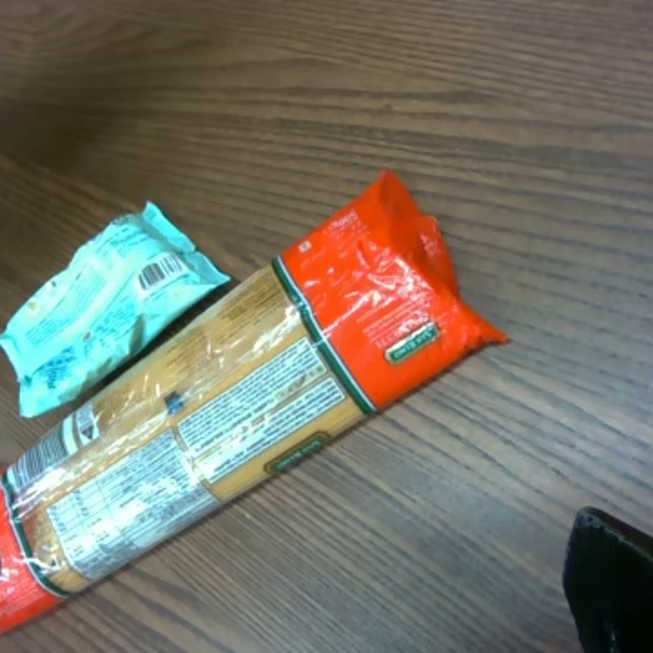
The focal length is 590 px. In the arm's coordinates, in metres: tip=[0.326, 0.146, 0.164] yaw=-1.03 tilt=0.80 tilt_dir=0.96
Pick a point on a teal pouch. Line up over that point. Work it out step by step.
Teal pouch: at (140, 274)
Spot straight below the gripper: (437, 513)
Error right in the image ≈ -0.143 m
Error up in the image ≈ 0.120 m
Image right, in the arm's axes = (cos(yaw), sin(yaw)) = (cos(-1.03), sin(-1.03)) = (0.515, -0.857)
Image up, in the arm's axes = (-sin(yaw), cos(yaw)) = (0.857, 0.515)
Move = error right × image right + error up × image up = -0.143 × (0.515, -0.857) + 0.120 × (0.857, 0.515) = (0.029, 0.184) m
Target = tip + move = (0.326, 0.146) + (0.029, 0.184) = (0.355, 0.330) m
Distance to move = √(0.029² + 0.184²) = 0.186 m
Already lined up (within 0.02 m)? 0.186 ≥ 0.02, so no
